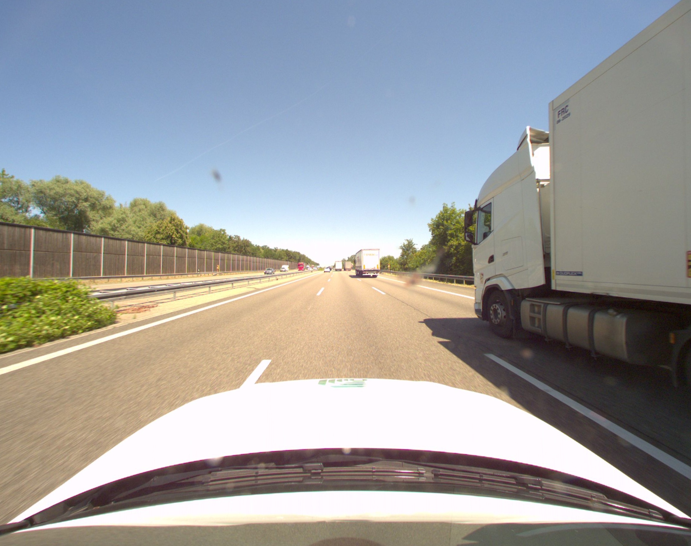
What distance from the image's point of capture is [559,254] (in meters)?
4.64

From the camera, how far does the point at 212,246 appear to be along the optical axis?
2825 inches

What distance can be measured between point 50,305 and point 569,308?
10700 millimetres

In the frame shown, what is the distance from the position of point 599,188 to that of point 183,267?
195ft

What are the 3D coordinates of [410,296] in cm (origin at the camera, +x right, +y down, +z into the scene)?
(320, 117, 1513)

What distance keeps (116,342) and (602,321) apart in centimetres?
847

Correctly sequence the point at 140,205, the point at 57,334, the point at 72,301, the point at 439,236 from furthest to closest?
the point at 140,205, the point at 439,236, the point at 72,301, the point at 57,334

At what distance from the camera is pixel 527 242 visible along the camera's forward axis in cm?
541

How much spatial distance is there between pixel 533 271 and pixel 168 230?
191 feet

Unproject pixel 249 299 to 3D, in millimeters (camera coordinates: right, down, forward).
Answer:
(-4693, 1259, 14621)

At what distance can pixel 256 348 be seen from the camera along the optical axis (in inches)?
226

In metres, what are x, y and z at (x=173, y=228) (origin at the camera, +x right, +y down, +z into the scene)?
(-30.19, -7.73, 51.98)

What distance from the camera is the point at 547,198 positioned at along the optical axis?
4.86 m

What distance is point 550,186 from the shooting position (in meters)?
4.40

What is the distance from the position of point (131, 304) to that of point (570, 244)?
1438 cm

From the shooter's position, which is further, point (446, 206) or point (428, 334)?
point (446, 206)

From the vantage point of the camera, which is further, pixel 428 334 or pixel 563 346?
pixel 428 334

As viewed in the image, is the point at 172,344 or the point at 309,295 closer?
the point at 172,344

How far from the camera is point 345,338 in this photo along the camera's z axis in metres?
6.38

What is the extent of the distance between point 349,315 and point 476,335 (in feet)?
12.9

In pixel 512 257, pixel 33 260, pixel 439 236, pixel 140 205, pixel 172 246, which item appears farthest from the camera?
pixel 140 205

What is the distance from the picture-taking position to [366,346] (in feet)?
19.1

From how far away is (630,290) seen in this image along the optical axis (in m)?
3.49
